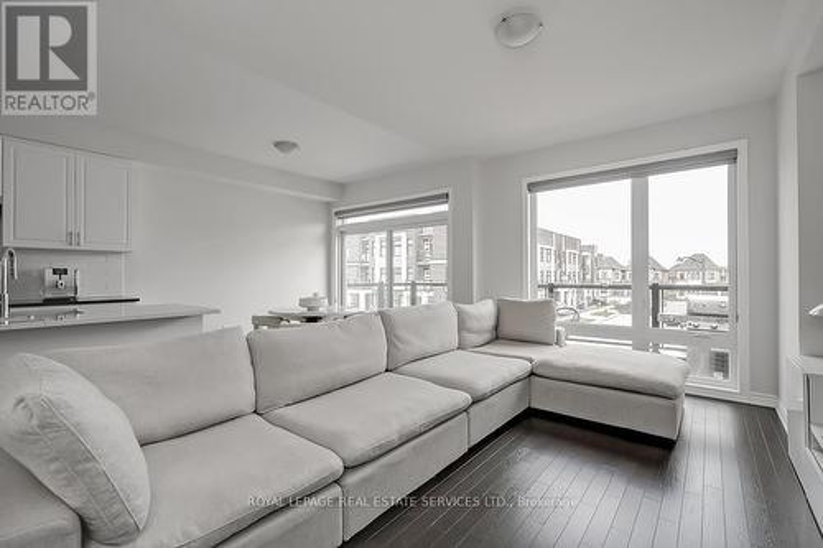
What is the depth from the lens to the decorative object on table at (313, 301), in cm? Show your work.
Edge pixels: (298, 301), (328, 302)
True span parallel to the image plane: about 33.7 cm
Span in the image = sqrt((328 - 298)^2 + (302 - 301)^2) = 30 px
Focal length: about 370 px
Depth = focal length * true span / span in the image = 370 * 33.7 / 30 = 415.6 cm
